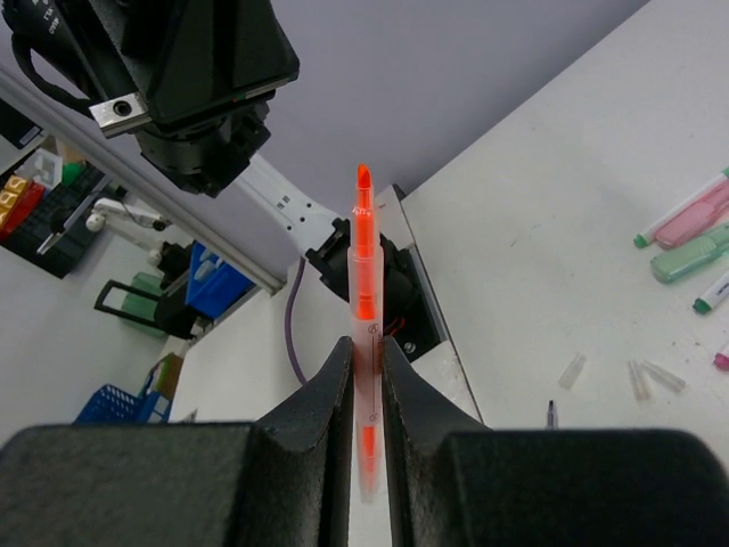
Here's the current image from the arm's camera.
the point at column 353, row 37 camera range - 65.5 cm
the point at column 645, row 133 camera range - 50.0 cm
the point at column 489, row 116 camera range - 75.6 cm
the point at column 632, row 389 camera range - 35.7 cm
